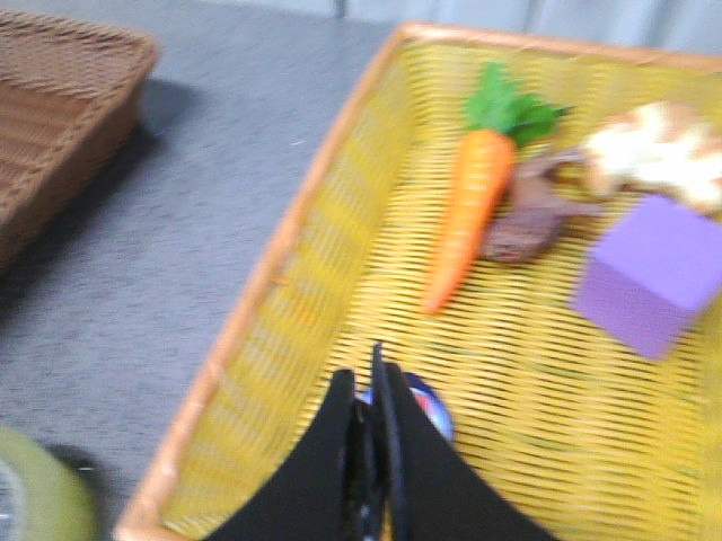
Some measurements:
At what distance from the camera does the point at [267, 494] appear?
7.2 centimeters

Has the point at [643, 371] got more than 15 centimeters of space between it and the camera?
yes

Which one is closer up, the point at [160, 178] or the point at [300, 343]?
the point at [300, 343]

